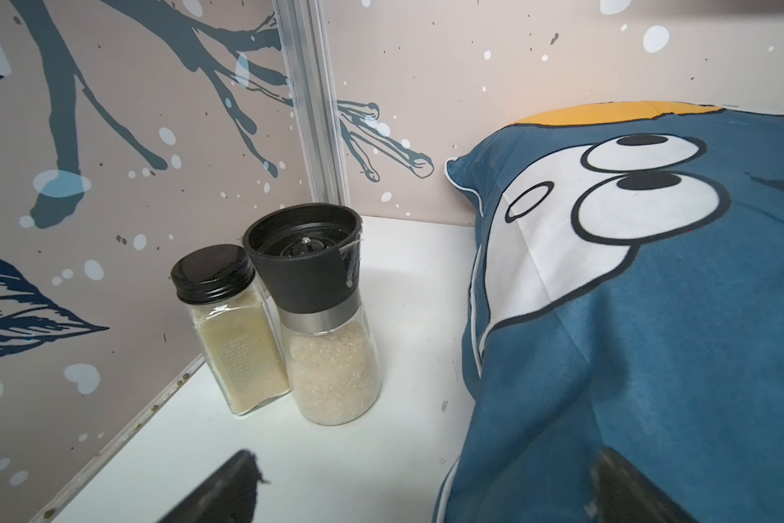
How far does the TCP still need to travel forward to reach the level of the spice jar seen at (215, 279)? Round it.
Answer: 10 centimetres
sideways + vertical offset from gripper axis to the spice jar seen at (215, 279)
Round it.
Answer: Left 11 centimetres; up 0 centimetres
